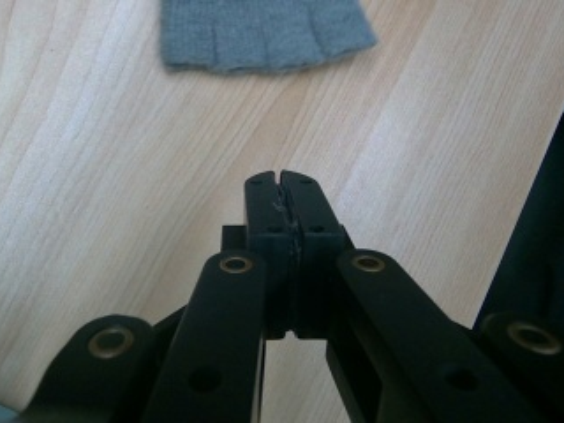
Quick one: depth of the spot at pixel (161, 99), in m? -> 0.16 m
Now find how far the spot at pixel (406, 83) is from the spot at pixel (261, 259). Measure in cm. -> 14 cm
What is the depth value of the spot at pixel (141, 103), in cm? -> 16 cm
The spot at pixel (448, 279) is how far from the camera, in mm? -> 181 mm
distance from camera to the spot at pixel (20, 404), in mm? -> 141 mm
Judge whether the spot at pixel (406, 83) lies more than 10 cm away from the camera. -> yes
